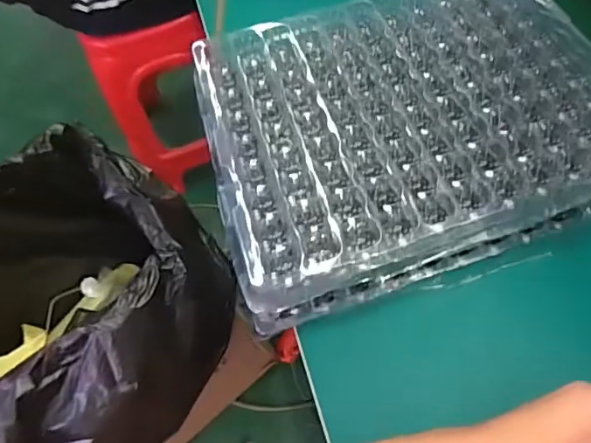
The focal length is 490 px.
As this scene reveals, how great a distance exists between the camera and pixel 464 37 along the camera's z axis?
0.468 metres

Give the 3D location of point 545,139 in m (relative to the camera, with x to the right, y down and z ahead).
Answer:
(0.219, -0.072, 0.396)

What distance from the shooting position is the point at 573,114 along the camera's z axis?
0.404 metres

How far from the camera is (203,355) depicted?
2.336 feet

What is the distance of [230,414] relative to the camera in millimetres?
1070

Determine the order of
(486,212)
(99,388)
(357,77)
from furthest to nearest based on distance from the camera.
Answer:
(99,388) > (357,77) > (486,212)

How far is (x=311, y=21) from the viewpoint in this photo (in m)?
0.511

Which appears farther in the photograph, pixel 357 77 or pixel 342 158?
pixel 357 77

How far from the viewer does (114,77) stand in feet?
3.591

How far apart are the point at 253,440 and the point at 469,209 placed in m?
0.813

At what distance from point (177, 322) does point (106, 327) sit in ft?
0.272

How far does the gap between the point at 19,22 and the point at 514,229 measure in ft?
6.062

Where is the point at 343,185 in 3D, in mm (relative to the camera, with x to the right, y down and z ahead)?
(43, -32, 414)

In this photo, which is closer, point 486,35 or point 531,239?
point 531,239

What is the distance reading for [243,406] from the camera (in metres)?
1.076

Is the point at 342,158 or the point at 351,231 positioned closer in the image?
the point at 351,231

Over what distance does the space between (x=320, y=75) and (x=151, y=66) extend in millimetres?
726

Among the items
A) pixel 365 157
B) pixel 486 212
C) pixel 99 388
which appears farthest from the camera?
pixel 99 388

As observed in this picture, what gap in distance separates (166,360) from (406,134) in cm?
43.8

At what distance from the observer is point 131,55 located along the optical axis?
3.514 feet

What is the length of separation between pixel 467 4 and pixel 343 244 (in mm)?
306

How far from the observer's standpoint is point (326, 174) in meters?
0.422

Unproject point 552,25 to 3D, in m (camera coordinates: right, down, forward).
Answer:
(0.255, -0.195, 0.446)
